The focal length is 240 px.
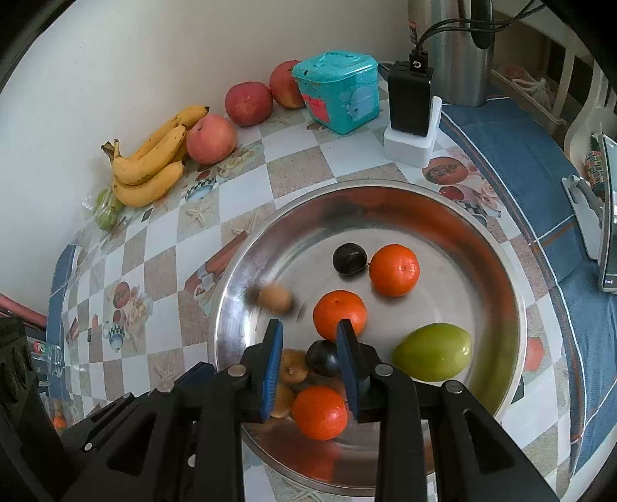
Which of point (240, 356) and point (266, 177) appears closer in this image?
point (240, 356)

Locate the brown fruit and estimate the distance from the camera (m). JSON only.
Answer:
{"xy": [274, 297], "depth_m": 0.184}

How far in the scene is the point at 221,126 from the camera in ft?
0.834

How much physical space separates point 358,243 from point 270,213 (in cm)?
9.5

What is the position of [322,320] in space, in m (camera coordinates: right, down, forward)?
(0.010, 0.036, 0.155)

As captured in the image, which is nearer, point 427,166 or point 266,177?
point 427,166

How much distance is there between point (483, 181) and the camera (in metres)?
0.180

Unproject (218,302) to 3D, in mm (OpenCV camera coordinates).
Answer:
(-70, 29, 175)

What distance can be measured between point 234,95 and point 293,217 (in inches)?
9.43

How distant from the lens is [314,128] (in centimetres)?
26.7

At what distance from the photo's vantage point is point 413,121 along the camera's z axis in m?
0.171

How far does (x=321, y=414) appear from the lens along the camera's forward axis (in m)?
0.125

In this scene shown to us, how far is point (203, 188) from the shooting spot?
0.279 metres

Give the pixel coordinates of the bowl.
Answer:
(513, 293)

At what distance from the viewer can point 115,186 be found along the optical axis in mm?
296

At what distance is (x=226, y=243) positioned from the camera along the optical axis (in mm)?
235

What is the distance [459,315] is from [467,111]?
0.923ft

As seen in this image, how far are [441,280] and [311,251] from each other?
110 millimetres

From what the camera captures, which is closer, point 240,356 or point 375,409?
point 375,409
